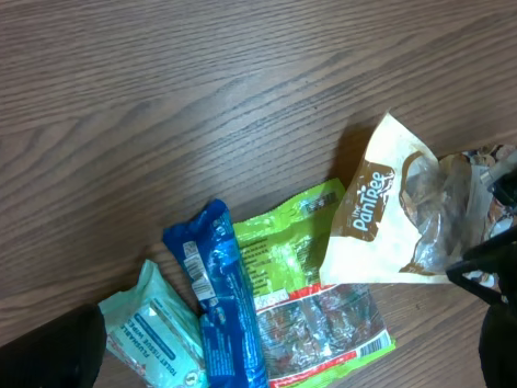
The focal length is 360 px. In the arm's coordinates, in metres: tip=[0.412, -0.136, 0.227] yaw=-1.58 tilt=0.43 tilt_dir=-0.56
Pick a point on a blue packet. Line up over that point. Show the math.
Blue packet: pixel (199, 240)
Where the gripper would land: (227, 216)
Error right in the picture ~ -0.022 m
Error up in the picture ~ -0.018 m
Picture right, in the arm's axes = (cos(yaw), sin(yaw)) = (cos(-1.58), sin(-1.58)) = (-0.009, -1.000)
Picture up, in the arm's axes = (-sin(yaw), cos(yaw)) = (1.000, -0.009)
Move = error right * picture right + error up * picture up = -0.022 * (-0.009, -1.000) + (-0.018) * (1.000, -0.009) = (-0.018, 0.022) m
Goal = tip + move = (0.412, -0.136) + (-0.018, 0.022) = (0.394, -0.114) m
Distance to move = sqrt((-0.018)**2 + 0.022**2) = 0.028 m
Lined up already (within 0.02 m)? 0.028 >= 0.02, so no
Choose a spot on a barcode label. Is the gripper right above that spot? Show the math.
Barcode label: pixel (379, 343)
Where the gripper would land: (227, 216)
Error right in the picture ~ 0.144 m
Error up in the picture ~ -0.128 m
Picture right, in the arm's axes = (cos(yaw), sin(yaw)) = (cos(-1.58), sin(-1.58)) = (-0.009, -1.000)
Picture up, in the arm's axes = (-sin(yaw), cos(yaw)) = (1.000, -0.009)
Move = error right * picture right + error up * picture up = 0.144 * (-0.009, -1.000) + (-0.128) * (1.000, -0.009) = (-0.129, -0.143) m
Goal = tip + move = (0.412, -0.136) + (-0.129, -0.143) = (0.283, -0.279) m
Distance to move = sqrt((-0.129)**2 + (-0.143)**2) = 0.193 m
Lined up (within 0.02 m)? 0.193 >= 0.02, so no
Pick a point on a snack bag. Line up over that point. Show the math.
Snack bag: pixel (152, 340)
Where the gripper would land: (227, 216)
Error right in the picture ~ -0.059 m
Error up in the picture ~ -0.098 m
Picture right, in the arm's axes = (cos(yaw), sin(yaw)) = (cos(-1.58), sin(-1.58)) = (-0.009, -1.000)
Picture up, in the arm's axes = (-sin(yaw), cos(yaw)) = (1.000, -0.009)
Move = error right * picture right + error up * picture up = -0.059 * (-0.009, -1.000) + (-0.098) * (1.000, -0.009) = (-0.097, 0.060) m
Goal = tip + move = (0.412, -0.136) + (-0.097, 0.060) = (0.315, -0.076) m
Distance to move = sqrt((-0.097)**2 + 0.060**2) = 0.114 m
Lined up already (within 0.02 m)? 0.114 >= 0.02, so no
